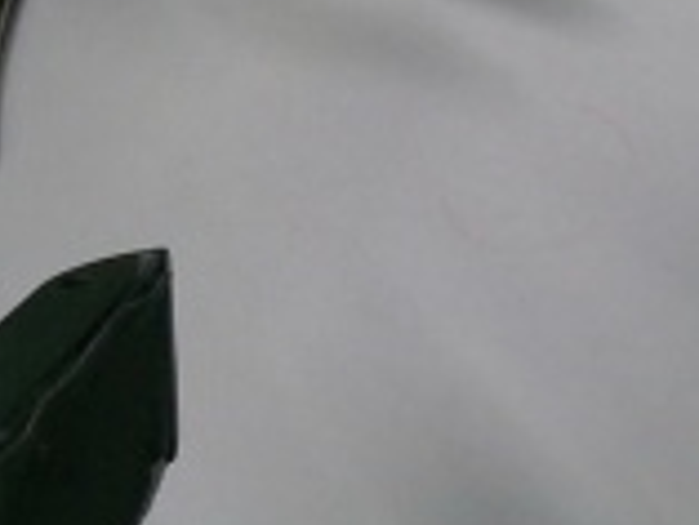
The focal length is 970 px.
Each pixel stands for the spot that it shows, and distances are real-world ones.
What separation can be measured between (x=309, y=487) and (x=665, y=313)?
67mm

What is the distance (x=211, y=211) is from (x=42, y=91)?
0.264 feet

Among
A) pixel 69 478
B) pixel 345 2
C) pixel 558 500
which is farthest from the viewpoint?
pixel 345 2

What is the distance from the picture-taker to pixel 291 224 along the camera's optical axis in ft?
0.67

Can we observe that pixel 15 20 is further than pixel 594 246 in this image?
Yes

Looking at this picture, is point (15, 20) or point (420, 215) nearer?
point (420, 215)

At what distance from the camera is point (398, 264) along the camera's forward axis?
189mm

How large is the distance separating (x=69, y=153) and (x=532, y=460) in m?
0.15

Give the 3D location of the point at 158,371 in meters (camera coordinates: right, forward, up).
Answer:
(-0.017, 0.092, -0.010)

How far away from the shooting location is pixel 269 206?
0.21m

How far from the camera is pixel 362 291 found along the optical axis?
0.616 ft

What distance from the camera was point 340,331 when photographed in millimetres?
183

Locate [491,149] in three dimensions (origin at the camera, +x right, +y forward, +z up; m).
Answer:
(0.030, 0.199, 0.024)

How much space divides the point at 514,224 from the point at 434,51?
5.8 cm

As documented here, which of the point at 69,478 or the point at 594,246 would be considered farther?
the point at 594,246

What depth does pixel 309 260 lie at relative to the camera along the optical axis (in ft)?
0.65

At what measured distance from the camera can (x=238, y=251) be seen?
0.20 m

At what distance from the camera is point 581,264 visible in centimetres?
17.4

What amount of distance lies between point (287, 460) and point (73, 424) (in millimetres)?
98

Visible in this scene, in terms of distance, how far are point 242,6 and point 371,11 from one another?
4.0cm

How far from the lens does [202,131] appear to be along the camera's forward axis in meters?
0.23

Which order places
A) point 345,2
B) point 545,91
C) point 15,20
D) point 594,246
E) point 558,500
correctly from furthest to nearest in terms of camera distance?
point 15,20
point 345,2
point 545,91
point 594,246
point 558,500

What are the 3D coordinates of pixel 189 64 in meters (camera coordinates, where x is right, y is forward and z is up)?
(-0.041, 0.252, 0.051)
